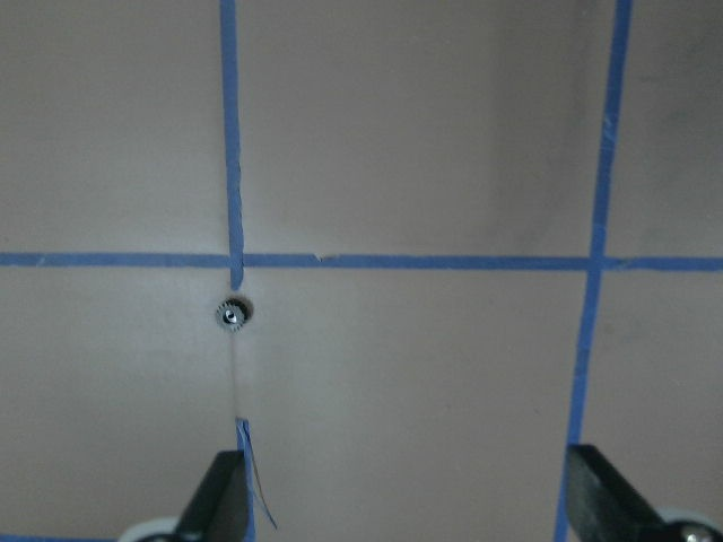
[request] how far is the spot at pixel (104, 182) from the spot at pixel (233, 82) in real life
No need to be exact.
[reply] 11 centimetres.
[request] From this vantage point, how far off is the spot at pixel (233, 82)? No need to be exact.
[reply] 34 centimetres.
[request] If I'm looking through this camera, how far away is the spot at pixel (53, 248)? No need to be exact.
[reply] 36 centimetres.
